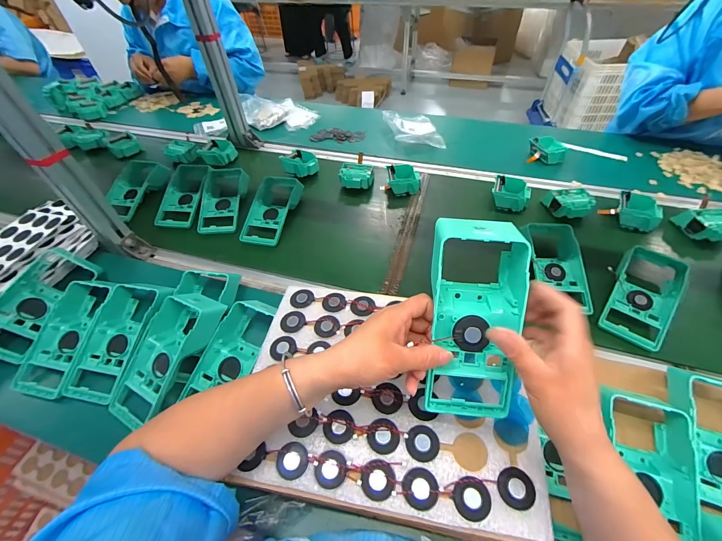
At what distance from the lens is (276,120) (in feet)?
3.380

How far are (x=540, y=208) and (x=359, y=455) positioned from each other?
2.128 ft

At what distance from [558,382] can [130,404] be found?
1.718ft

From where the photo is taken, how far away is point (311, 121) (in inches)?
41.65

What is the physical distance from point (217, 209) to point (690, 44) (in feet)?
3.969

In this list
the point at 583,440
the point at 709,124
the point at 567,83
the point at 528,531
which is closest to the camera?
the point at 583,440

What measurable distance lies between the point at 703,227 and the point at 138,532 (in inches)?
37.32

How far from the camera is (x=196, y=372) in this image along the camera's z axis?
1.493 ft

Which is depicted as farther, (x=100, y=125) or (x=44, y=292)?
(x=100, y=125)

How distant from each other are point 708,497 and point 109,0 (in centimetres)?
193.7

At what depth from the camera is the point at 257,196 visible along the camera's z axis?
2.346 ft

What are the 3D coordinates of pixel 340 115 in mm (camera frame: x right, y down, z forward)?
(-70, -526, 1087)

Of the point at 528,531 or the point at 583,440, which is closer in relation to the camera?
the point at 583,440

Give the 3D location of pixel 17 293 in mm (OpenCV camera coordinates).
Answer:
(-566, 38, 526)

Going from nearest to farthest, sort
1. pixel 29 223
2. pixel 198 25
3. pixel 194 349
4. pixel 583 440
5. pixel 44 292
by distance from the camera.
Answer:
pixel 583 440 < pixel 194 349 < pixel 44 292 < pixel 29 223 < pixel 198 25

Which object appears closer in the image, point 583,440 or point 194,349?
point 583,440

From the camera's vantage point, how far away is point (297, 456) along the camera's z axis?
33.6 centimetres

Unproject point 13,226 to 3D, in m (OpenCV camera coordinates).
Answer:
(-0.670, -0.084, 0.617)

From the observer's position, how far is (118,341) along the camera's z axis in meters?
0.518

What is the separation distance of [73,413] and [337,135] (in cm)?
91.0

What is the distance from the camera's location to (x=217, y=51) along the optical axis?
2.557 ft

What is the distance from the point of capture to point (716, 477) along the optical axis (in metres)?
0.361

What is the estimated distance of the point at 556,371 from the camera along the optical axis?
9.97 inches
